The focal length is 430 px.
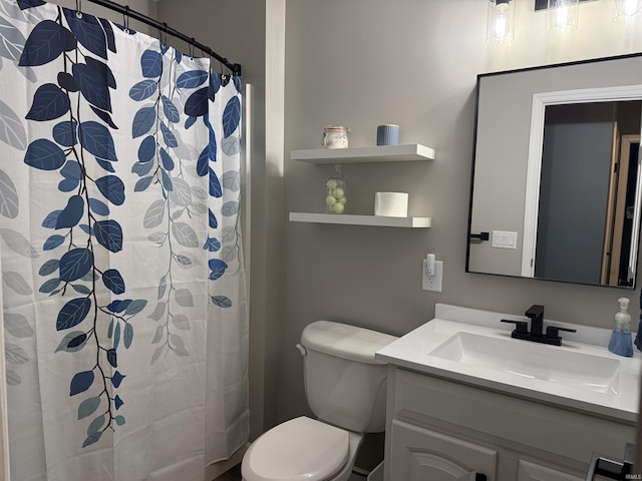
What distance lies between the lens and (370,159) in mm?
1888

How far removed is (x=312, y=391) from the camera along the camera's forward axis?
1.89 metres

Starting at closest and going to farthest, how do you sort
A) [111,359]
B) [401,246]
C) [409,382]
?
1. [409,382]
2. [111,359]
3. [401,246]

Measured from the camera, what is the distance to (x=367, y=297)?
204 centimetres

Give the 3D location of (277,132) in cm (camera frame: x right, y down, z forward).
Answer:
(-22, -55, 221)

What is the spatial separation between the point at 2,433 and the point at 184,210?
103 cm

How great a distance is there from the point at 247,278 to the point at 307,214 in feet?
1.69

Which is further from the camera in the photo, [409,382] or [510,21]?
[510,21]

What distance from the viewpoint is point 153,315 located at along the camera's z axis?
175cm

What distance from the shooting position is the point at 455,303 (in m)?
1.81

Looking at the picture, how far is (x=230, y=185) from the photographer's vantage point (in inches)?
81.6

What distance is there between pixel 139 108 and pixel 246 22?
0.83 m

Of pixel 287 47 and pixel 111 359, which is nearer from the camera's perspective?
pixel 111 359

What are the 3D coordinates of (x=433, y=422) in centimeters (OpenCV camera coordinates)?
(35, 56, 133)

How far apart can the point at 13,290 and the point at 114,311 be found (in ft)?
1.11

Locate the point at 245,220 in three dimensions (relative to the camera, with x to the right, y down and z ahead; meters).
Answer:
(-0.39, -0.10, 2.20)

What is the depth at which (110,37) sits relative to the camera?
153cm

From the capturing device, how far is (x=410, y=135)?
1.88 metres

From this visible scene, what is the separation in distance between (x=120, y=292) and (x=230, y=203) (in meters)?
0.67

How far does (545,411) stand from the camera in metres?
1.15

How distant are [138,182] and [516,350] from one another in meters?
1.53

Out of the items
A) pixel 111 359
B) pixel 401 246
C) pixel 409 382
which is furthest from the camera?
pixel 401 246

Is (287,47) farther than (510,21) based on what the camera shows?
Yes
